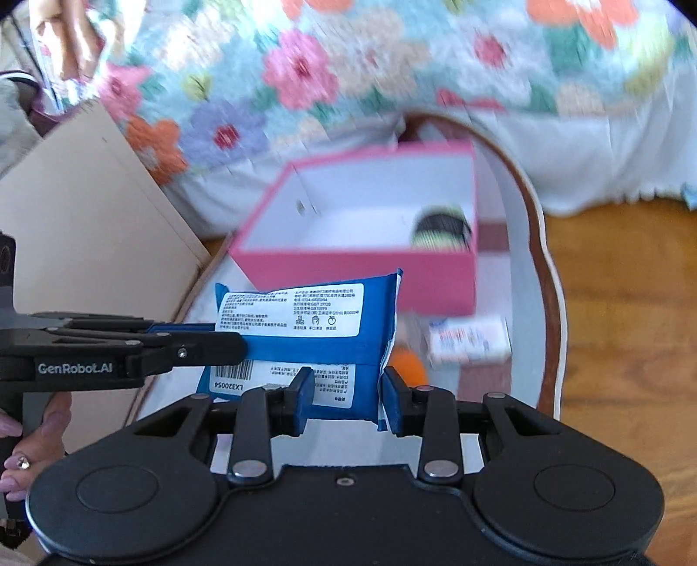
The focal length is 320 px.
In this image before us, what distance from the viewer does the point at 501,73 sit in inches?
11.41

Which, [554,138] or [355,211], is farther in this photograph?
[355,211]

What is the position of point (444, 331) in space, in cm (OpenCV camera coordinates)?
(10.4, 3.3, 32.8)

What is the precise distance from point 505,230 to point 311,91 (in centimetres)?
37.8

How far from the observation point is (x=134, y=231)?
439mm

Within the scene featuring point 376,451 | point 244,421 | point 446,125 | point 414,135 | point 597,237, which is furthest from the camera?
point 414,135

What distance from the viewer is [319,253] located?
1.076 feet

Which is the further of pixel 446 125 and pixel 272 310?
pixel 446 125

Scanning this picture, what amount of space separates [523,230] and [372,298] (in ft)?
1.17

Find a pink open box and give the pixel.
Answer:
(362, 270)

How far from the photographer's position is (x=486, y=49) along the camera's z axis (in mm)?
272

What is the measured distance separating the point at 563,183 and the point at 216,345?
46.5 cm

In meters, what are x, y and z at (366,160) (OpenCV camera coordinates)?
(0.030, -0.203, 0.441)

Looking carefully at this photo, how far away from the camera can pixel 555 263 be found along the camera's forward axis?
0.36 meters

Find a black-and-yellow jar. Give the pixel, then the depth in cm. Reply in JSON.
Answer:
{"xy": [442, 229], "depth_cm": 34.3}

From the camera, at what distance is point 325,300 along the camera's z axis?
0.509 ft

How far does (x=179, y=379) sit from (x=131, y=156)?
0.37 m

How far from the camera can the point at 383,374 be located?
0.428ft

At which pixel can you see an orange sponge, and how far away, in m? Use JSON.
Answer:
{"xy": [407, 366], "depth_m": 0.305}

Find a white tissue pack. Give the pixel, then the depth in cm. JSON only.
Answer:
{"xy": [468, 340], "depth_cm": 31.2}

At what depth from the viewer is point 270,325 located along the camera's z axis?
16.7 cm

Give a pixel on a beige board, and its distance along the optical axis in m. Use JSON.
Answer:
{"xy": [87, 227], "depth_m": 0.356}
